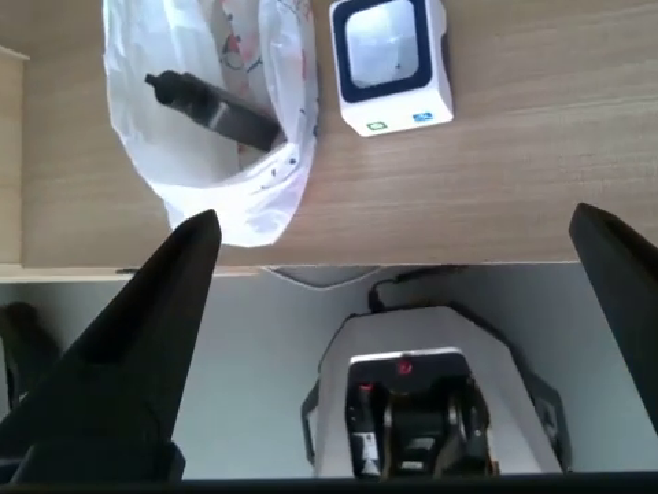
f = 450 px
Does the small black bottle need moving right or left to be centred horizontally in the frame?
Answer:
right
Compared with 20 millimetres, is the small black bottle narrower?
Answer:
No.
